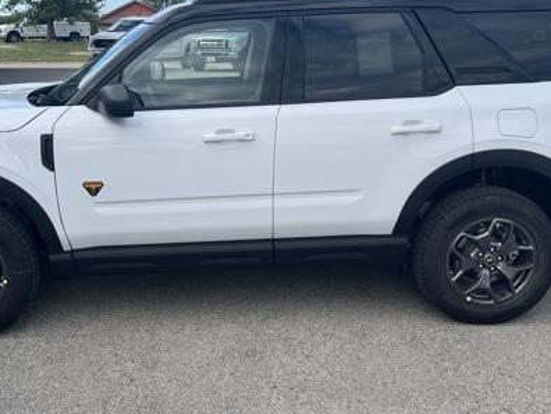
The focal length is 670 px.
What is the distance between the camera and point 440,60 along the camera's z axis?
3751 millimetres

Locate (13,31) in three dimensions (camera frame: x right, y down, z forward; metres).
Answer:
(-22.20, -14.82, 54.36)

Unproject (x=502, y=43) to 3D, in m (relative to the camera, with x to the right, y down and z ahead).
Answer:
(1.27, -0.91, 3.80)

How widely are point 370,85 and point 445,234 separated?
920mm

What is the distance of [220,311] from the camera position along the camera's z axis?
13.3 feet

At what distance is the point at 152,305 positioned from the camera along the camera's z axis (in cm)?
413

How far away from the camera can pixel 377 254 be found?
12.7 feet

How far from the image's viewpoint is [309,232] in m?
3.76

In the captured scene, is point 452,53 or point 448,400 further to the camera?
point 452,53

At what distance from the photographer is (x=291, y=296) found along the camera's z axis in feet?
14.1

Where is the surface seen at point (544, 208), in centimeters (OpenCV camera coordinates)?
(159, 0, 412)

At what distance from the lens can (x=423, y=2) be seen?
3.76m

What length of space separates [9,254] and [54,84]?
1497mm

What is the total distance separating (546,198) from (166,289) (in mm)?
2399

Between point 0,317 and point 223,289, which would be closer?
point 0,317

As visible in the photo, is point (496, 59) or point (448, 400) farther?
point (496, 59)

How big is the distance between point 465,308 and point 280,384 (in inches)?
48.2

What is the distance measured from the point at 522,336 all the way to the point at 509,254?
1.46 ft

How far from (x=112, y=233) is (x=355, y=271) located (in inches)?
72.9

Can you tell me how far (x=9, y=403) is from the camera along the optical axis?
307 cm

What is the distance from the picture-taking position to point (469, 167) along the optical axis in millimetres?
3767
